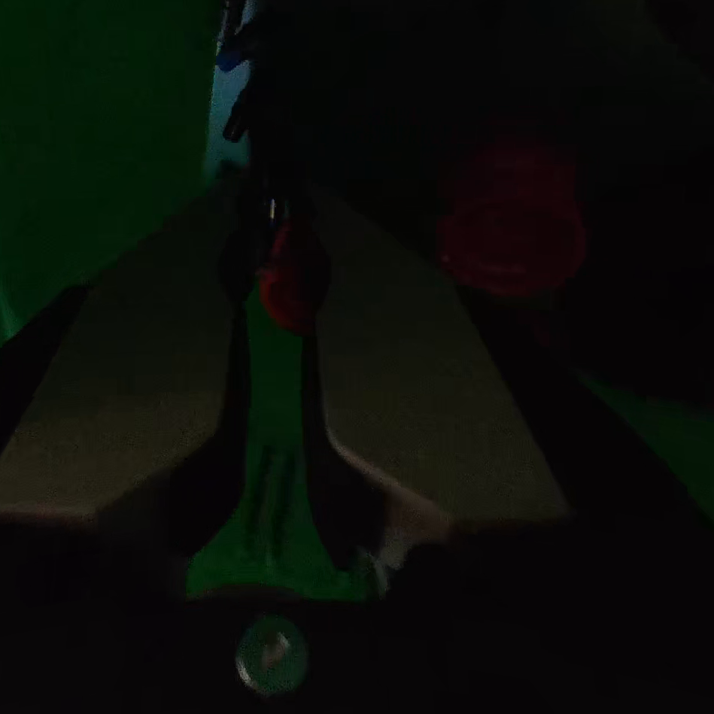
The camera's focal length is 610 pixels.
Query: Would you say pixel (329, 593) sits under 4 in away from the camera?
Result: No
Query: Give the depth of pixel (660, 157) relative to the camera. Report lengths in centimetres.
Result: 13.2 cm
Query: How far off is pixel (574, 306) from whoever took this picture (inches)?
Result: 5.7 in
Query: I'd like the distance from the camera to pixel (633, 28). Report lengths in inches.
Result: 4.3 in
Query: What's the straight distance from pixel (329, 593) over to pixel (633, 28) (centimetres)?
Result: 13.1 cm
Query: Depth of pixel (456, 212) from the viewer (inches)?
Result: 5.1 in
